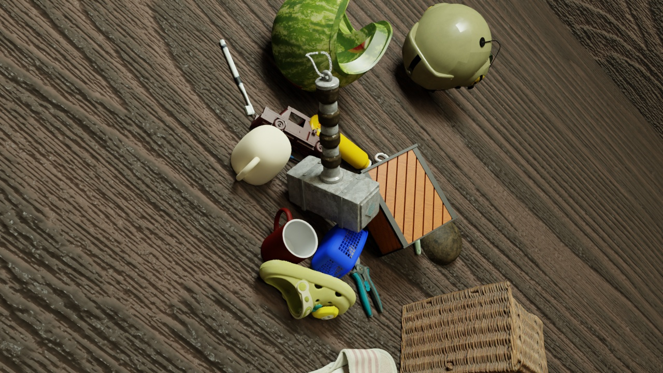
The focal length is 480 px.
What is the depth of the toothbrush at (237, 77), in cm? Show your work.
Opposite edges: (220, 39), (252, 116)
Physical size across the line of sight ~ 17.7 cm
Size in pixels = sqrt((252 - 220)**2 + (116 - 39)**2) = 83 px
Distance = focal length * physical size / size in pixels = 480 * 17.7 / 83 = 102.4 cm
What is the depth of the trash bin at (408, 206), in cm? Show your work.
Opposite edges: (375, 163), (419, 241)
Physical size across the line of sight ~ 19.0 cm
Size in pixels = sqrt((419 - 375)**2 + (241 - 163)**2) = 90 px
Distance = focal length * physical size / size in pixels = 480 * 19.0 / 90 = 101.3 cm
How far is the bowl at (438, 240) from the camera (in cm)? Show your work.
Opposite edges: (425, 254), (459, 231)
Physical size across the line of sight ~ 10.0 cm
Size in pixels = sqrt((459 - 425)**2 + (254 - 231)**2) = 41 px
Distance = focal length * physical size / size in pixels = 480 * 10.0 / 41 = 117.1 cm
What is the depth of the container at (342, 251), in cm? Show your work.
Opposite edges: (361, 230), (337, 278)
Physical size across the line of sight ~ 10.5 cm
Size in pixels = sqrt((361 - 337)**2 + (278 - 230)**2) = 54 px
Distance = focal length * physical size / size in pixels = 480 * 10.5 / 54 = 93.3 cm
